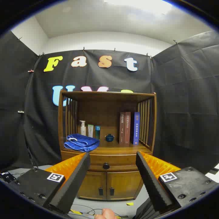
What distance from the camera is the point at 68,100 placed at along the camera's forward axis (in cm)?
68.5

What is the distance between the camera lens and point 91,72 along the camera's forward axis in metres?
1.251

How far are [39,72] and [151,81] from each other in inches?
67.92

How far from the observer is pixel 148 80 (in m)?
1.293

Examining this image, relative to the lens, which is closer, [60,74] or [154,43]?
[60,74]

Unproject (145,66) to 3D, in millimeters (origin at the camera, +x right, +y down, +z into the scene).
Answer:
(526, -756, 1315)

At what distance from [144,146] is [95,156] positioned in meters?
0.333

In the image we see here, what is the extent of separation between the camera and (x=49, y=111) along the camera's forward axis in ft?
3.798

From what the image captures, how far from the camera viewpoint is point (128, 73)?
1.287 meters

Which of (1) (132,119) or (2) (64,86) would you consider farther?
(2) (64,86)

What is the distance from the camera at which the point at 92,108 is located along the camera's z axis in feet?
2.872

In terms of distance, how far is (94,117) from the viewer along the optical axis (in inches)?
34.24

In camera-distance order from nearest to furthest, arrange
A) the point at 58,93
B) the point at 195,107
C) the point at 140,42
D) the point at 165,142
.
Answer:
the point at 195,107, the point at 165,142, the point at 58,93, the point at 140,42

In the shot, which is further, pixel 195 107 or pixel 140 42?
pixel 140 42

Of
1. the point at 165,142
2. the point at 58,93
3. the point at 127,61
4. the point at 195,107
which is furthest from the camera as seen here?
the point at 127,61

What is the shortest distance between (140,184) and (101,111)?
782 mm

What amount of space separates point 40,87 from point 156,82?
1.659 m

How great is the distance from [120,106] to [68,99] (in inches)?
17.61

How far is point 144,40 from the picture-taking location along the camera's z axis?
1.455m

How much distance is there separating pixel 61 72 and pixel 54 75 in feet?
0.392

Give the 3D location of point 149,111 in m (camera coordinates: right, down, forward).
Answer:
(0.262, 0.016, 0.628)

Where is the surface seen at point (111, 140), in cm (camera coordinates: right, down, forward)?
(1.6, 28.1, 74.9)

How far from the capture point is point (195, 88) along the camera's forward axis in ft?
2.151
